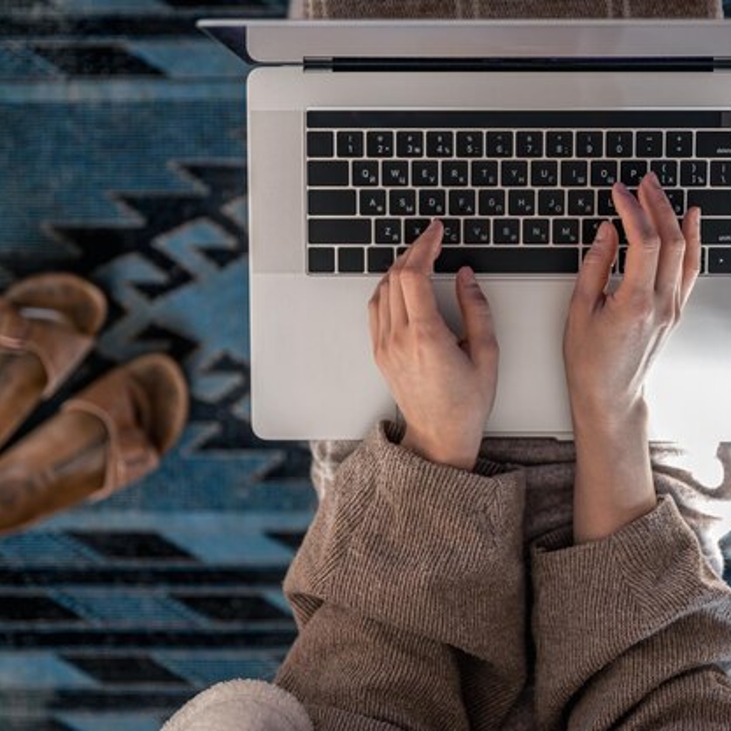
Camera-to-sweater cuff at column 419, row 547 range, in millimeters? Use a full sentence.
The sweater cuff at column 419, row 547 lies at roughly 964 mm from the camera.
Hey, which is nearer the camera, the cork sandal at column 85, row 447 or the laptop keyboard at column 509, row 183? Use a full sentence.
Between the cork sandal at column 85, row 447 and the laptop keyboard at column 509, row 183, the lens is nearest to the laptop keyboard.
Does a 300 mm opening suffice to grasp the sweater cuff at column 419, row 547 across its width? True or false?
true
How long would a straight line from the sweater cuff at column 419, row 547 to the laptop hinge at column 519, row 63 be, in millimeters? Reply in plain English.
Straight-line distance, the sweater cuff at column 419, row 547 to the laptop hinge at column 519, row 63: 321 mm.
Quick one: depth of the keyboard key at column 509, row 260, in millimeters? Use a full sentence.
The z-distance from the camera to the keyboard key at column 509, row 260 is 972 mm.
